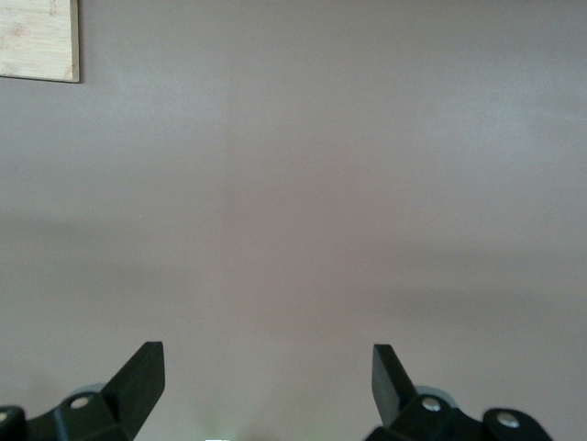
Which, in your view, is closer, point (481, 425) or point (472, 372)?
point (481, 425)

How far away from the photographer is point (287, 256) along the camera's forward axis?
587 millimetres

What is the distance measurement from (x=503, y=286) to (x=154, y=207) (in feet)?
1.929

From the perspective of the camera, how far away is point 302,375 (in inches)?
24.58

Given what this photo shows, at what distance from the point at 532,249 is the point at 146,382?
0.618 m

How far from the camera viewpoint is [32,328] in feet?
2.062

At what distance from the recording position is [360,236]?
1.888 ft

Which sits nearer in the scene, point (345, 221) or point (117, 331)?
point (345, 221)

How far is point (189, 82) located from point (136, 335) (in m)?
0.440

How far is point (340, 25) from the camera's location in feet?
1.703

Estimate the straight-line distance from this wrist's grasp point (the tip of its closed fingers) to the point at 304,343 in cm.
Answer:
47.4

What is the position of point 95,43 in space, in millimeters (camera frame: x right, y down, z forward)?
(-306, -273, 538)

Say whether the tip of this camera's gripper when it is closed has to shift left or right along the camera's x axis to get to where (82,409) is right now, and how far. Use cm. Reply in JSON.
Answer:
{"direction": "left", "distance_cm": 5.4}

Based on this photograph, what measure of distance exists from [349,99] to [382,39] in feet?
0.315

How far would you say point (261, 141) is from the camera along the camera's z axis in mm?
555

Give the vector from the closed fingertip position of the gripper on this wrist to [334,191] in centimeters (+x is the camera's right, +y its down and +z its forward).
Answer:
(7.2, -10.8, 40.0)

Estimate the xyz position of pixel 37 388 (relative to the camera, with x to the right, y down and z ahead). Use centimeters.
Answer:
(-47.8, 30.7, 65.0)

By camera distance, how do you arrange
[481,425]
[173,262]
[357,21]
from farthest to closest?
[173,262]
[357,21]
[481,425]

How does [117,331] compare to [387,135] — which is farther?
[117,331]

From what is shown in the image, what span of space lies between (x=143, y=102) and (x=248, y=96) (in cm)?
16.5

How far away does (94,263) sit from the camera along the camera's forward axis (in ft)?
1.975

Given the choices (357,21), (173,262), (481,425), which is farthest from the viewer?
(173,262)

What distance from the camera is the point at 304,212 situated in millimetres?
572

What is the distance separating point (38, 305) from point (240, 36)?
0.573 meters

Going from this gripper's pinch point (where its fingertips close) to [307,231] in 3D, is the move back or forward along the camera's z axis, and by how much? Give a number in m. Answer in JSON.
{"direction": "forward", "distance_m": 0.414}

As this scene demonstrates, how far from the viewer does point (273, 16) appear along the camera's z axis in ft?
1.709

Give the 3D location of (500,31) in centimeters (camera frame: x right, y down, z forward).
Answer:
(29.8, -27.7, 51.2)
